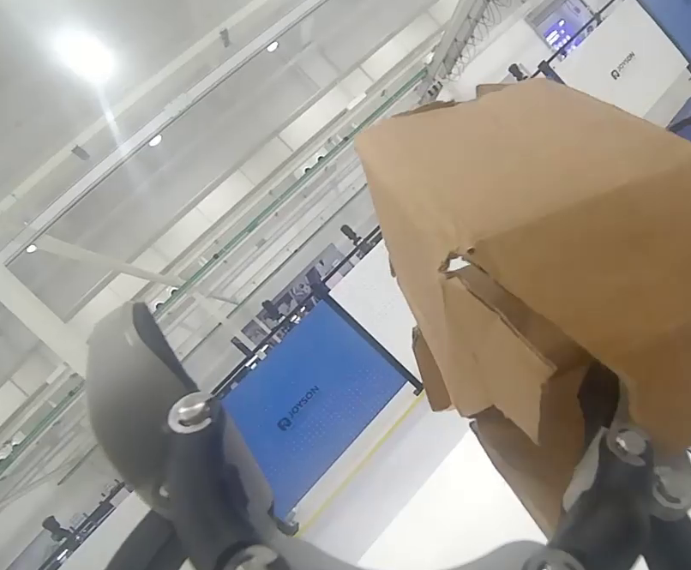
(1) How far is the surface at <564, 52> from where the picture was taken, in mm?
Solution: It's about 3464 mm away.
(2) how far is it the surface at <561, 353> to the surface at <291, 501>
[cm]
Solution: The distance is about 383.1 cm.
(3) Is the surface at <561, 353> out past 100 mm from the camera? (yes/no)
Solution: No.
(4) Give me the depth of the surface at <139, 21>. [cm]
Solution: Roughly 359.7 cm.
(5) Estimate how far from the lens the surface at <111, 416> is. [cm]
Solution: Close to 9.2 cm.
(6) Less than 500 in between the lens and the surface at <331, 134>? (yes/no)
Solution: Yes.
